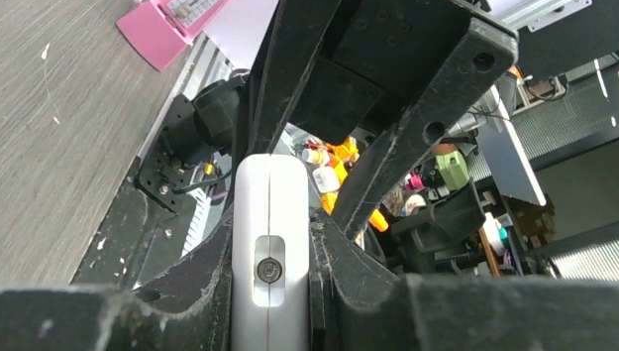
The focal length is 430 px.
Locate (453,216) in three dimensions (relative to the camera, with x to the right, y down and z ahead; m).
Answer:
(0.912, 0.259, 2.789)

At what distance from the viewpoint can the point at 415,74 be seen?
0.18 meters

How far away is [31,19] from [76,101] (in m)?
0.11

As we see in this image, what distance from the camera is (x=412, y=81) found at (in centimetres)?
18.2

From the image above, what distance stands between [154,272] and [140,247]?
0.03m

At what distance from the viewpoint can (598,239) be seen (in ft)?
11.21

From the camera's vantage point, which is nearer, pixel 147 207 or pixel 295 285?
pixel 295 285

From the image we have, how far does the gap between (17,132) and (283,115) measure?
0.36 metres

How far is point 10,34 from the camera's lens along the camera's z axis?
432 millimetres

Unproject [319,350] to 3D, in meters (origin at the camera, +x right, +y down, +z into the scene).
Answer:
(0.002, 0.036, 0.090)

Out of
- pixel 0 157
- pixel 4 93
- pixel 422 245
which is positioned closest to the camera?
pixel 0 157

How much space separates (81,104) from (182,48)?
18.6cm

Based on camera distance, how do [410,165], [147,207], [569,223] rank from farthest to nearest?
[569,223], [147,207], [410,165]

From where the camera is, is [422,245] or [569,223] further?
[569,223]

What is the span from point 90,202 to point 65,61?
177mm

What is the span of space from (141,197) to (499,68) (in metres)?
0.44

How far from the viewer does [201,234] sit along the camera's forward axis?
56.5 cm

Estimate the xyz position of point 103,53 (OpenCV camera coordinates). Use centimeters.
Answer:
(-27.3, -16.2, 54.4)

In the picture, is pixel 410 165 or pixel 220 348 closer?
pixel 220 348

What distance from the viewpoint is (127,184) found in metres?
0.49

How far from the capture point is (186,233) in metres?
0.54

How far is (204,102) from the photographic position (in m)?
0.50

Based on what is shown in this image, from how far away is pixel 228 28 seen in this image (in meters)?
0.79
